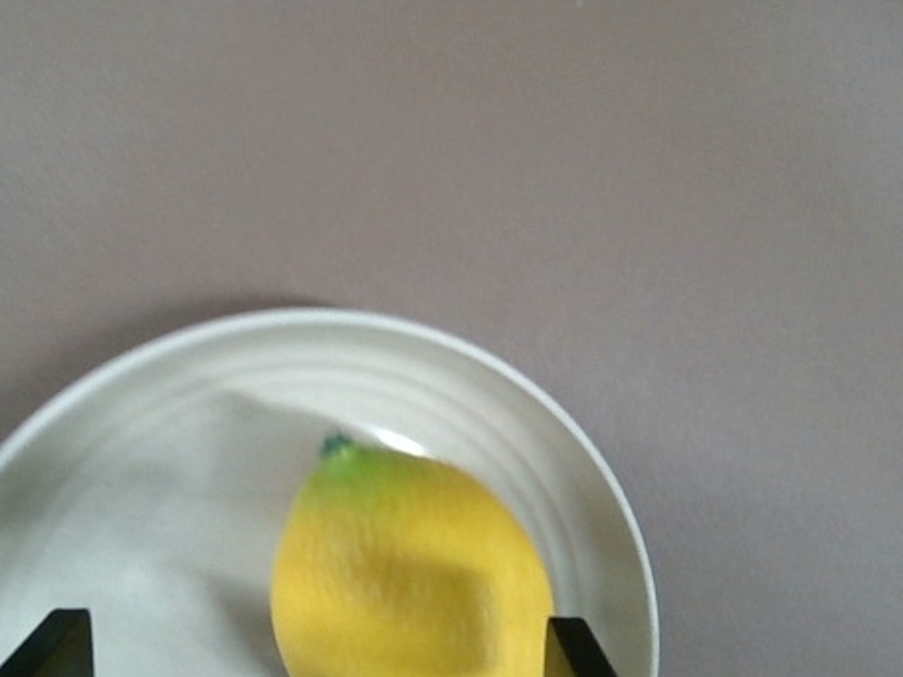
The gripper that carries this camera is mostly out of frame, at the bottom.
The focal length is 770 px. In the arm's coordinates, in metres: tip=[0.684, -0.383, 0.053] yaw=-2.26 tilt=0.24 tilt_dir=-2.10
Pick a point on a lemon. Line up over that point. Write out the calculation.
Lemon: pixel (410, 612)
Where the gripper would land: (315, 640)
Offset right in the picture ≈ 0.020 m
Offset up in the picture ≈ 0.007 m
Picture right, in the arm's axes = (cos(yaw), sin(yaw)) = (cos(-2.26), sin(-2.26)) = (-0.636, -0.772)
Picture up, in the arm's axes = (-sin(yaw), cos(yaw)) = (0.772, -0.636)
Move = offset right * picture right + offset up * picture up = 0.020 * (-0.636, -0.772) + 0.007 * (0.772, -0.636) = (-0.007, -0.020) m
New position = tip + move = (0.684, -0.383) + (-0.007, -0.020) = (0.677, -0.403) m
Distance to move = sqrt((-0.007)^2 + (-0.020)^2) = 0.021 m
Lined up already (within 0.02 m)? 0.021 >= 0.02, so no
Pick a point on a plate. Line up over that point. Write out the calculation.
Plate: pixel (88, 513)
Where the gripper would land: (315, 640)
Offset right in the picture ≈ -0.052 m
Offset up in the picture ≈ 0.023 m
Picture right, in the arm's axes = (cos(yaw), sin(yaw)) = (cos(-2.26), sin(-2.26)) = (-0.636, -0.772)
Picture up, in the arm's axes = (-sin(yaw), cos(yaw)) = (0.772, -0.636)
Move = offset right * picture right + offset up * picture up = -0.052 * (-0.636, -0.772) + 0.023 * (0.772, -0.636) = (0.051, 0.026) m
New position = tip + move = (0.684, -0.383) + (0.051, 0.026) = (0.735, -0.357) m
Distance to move = sqrt(0.051^2 + 0.026^2) = 0.057 m
Lined up already (within 0.02 m)? 0.057 >= 0.02, so no
